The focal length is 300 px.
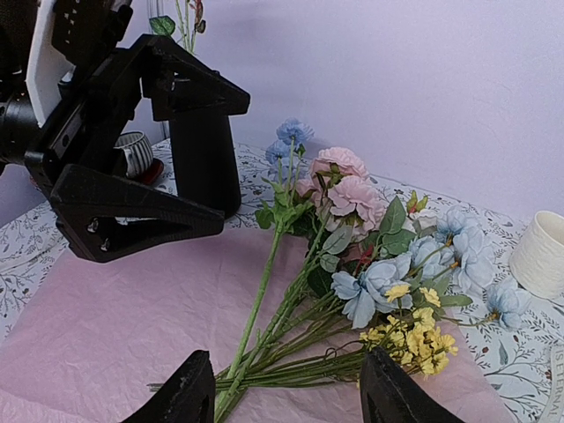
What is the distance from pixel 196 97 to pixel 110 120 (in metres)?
0.068

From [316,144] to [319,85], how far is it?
127 mm

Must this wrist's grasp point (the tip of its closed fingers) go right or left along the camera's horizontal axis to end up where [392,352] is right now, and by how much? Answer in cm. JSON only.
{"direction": "right", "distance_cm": 8.8}

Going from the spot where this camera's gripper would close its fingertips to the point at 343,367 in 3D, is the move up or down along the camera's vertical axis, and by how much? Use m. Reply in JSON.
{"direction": "down", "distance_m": 0.084}

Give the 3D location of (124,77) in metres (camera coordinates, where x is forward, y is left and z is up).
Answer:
(0.145, 0.092, 0.076)

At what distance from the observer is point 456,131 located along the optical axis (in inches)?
17.48

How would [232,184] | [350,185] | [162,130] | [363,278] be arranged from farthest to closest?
[162,130] > [232,184] > [350,185] > [363,278]

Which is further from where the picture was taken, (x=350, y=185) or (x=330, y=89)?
(x=330, y=89)

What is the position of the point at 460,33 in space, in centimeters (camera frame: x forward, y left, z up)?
(36.1, -28.1, 28.0)

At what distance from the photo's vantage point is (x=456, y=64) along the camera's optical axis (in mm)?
390

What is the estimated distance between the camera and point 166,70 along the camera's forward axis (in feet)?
0.578

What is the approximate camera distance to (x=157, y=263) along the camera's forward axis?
36.4cm

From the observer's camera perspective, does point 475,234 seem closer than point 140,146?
Yes

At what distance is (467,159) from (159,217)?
0.511 metres

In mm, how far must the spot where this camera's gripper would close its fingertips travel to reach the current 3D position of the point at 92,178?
105

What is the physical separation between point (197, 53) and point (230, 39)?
11.3cm

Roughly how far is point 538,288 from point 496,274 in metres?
0.067

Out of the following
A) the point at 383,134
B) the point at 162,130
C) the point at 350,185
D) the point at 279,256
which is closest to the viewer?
the point at 350,185

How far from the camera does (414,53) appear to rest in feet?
1.375

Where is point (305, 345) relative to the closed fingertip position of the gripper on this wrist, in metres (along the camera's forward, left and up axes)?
(0.165, -0.019, -0.074)

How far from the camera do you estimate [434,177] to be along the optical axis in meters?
0.507

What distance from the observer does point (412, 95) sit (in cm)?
45.7

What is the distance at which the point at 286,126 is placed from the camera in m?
0.512

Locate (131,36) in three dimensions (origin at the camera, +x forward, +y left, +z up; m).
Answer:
(0.615, 0.390, 0.444)

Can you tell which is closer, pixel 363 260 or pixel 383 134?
pixel 363 260

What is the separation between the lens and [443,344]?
0.688 ft

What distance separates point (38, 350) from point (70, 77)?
0.299m
